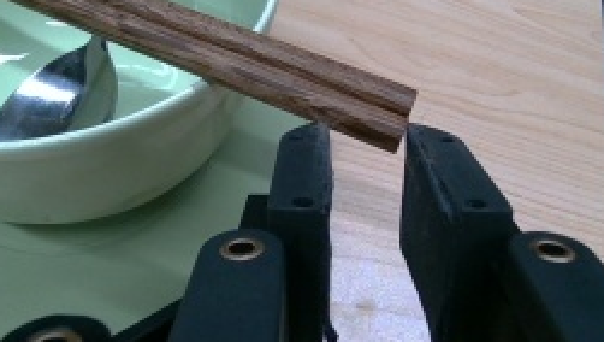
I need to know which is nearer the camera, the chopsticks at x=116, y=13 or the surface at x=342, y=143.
the chopsticks at x=116, y=13

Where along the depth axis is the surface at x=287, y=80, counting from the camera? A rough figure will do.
9 cm

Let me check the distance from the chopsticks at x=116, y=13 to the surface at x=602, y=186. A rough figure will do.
18 cm

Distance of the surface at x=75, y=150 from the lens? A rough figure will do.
10 cm

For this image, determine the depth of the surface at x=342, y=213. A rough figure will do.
18 cm

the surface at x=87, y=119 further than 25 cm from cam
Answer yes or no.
no

